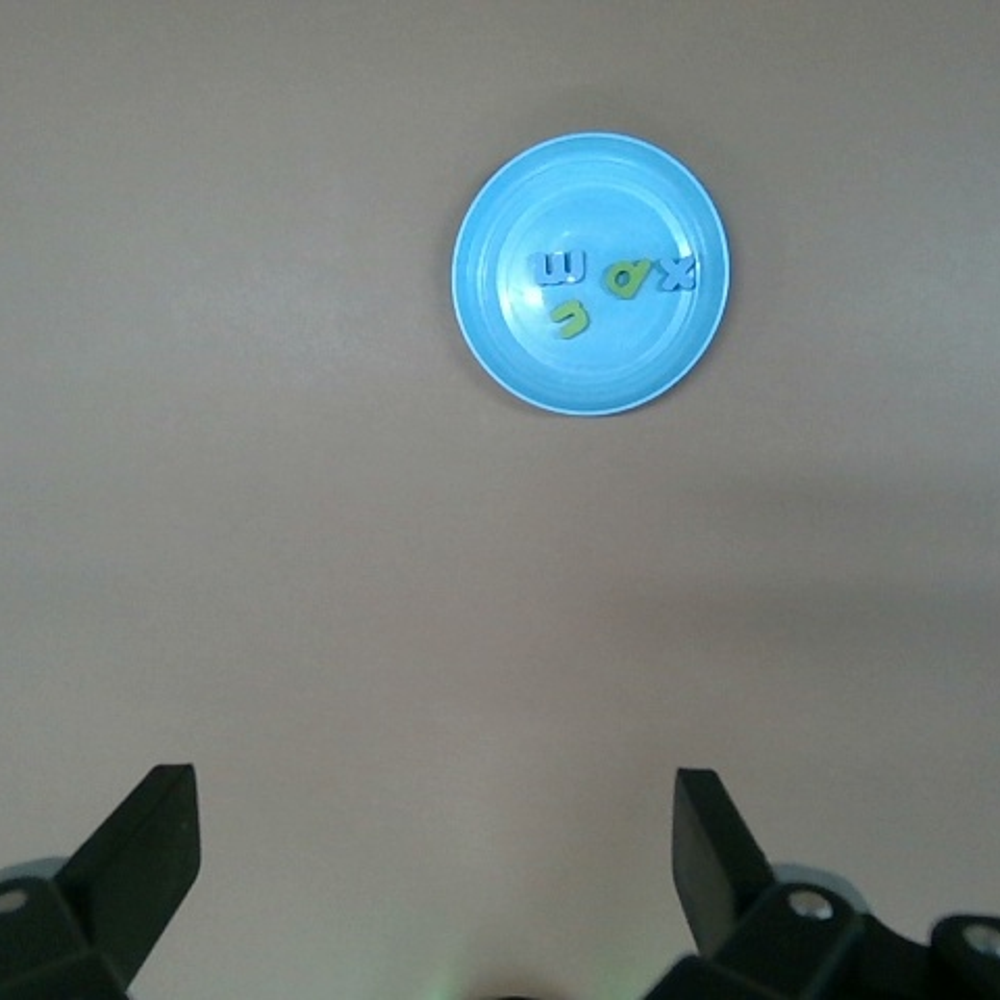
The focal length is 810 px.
Operator: how wide would u say the blue plate is
Robot: Approximately 19.8cm.
Operator: Range to the blue plate?
Robot: Approximately 59.5cm.
